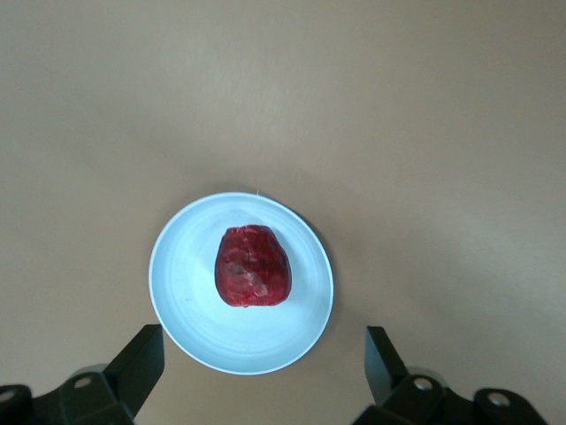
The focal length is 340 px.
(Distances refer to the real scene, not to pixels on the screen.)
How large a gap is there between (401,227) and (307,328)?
146 millimetres

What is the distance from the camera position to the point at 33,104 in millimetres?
386

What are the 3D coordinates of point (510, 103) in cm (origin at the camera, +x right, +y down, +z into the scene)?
(21.3, -10.7, 32.1)

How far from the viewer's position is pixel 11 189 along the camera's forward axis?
405mm

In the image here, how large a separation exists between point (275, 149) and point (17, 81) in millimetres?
305

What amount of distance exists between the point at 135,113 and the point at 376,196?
0.894 ft

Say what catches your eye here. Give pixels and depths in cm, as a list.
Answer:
- plate (186, 301): 39.1 cm

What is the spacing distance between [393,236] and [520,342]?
0.172m

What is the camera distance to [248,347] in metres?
0.382

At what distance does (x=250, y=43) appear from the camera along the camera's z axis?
34.5 centimetres

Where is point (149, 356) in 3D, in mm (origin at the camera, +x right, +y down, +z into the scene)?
(-54, 55, 135)

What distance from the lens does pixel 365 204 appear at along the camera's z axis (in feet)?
1.159

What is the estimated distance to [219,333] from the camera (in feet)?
1.274

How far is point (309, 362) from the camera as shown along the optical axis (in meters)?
0.387

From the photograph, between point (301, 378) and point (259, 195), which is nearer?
point (259, 195)

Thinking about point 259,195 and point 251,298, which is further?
point 259,195

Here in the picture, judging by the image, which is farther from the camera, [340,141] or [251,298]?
[340,141]

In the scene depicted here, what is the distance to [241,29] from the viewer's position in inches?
13.54
